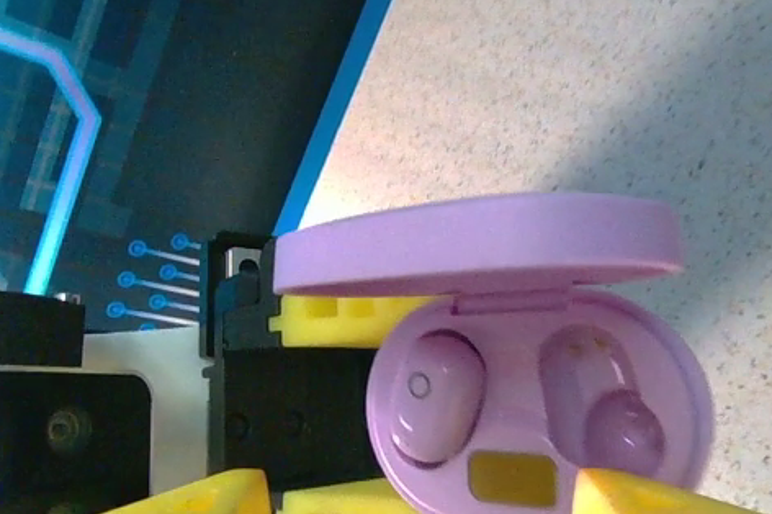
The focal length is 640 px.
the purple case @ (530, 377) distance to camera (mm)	102
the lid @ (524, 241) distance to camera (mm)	72
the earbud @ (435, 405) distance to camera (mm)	109
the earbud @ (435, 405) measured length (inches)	1
